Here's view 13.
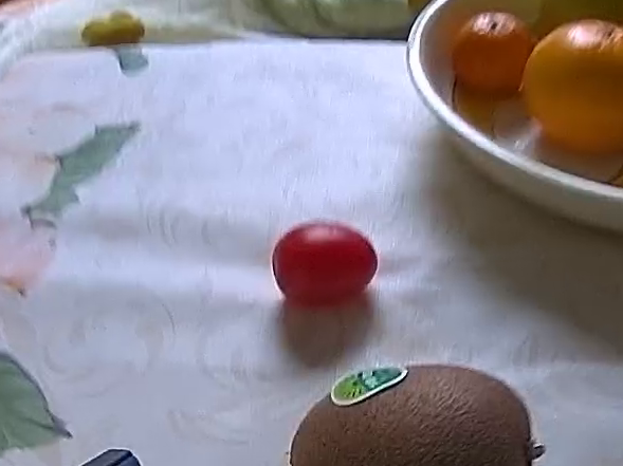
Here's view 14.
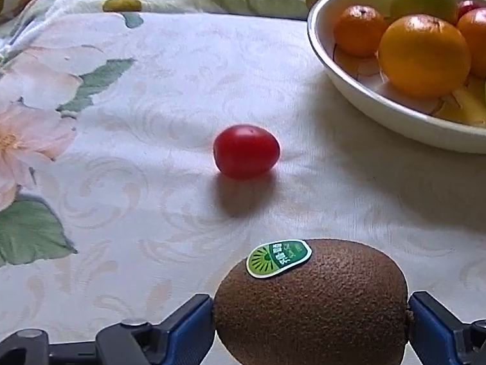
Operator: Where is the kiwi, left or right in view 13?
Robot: right
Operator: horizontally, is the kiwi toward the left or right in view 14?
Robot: right
